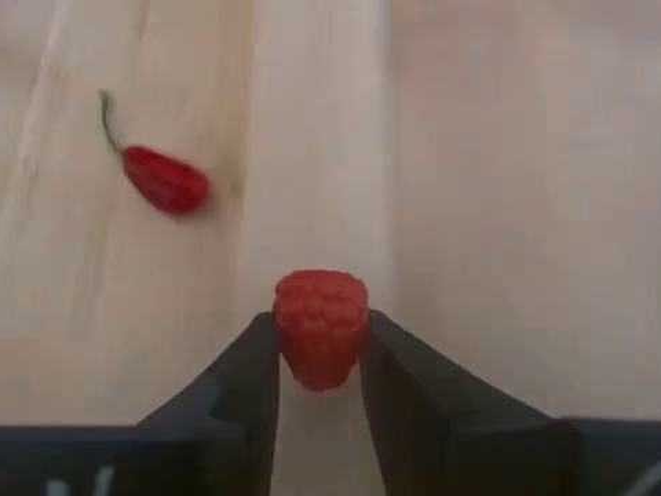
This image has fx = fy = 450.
- Tell me the width of the small red raspberry in the real world. Roughly is fine. Use a full sentence.
- The true width of the small red raspberry is 19 millimeters.
- Could you work out the distance between the small red raspberry at (321, 327) and the green stem at (105, 113)? Roughly is fine. Use a full sentence.
- The actual distance between the small red raspberry and the green stem is close to 123 millimeters.
- Report the longest visible dimension of the small red raspberry. Roughly is fine. Use a full sentence.
- At full length, the small red raspberry measures close to 27 millimeters.
- Need to know the nearer one: the small red raspberry or the green stem. Use a full sentence.
- Between the small red raspberry and the green stem, the one that comes first in depth is the small red raspberry.
